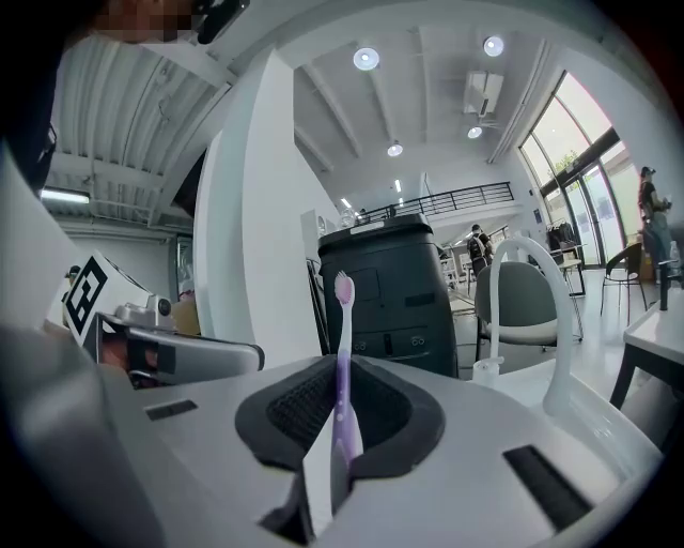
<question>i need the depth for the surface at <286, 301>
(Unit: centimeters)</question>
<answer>Approximately 42cm</answer>
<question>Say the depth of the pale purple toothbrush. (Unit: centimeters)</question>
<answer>Approximately 11cm</answer>
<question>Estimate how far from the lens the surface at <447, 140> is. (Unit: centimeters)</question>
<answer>Approximately 425cm</answer>
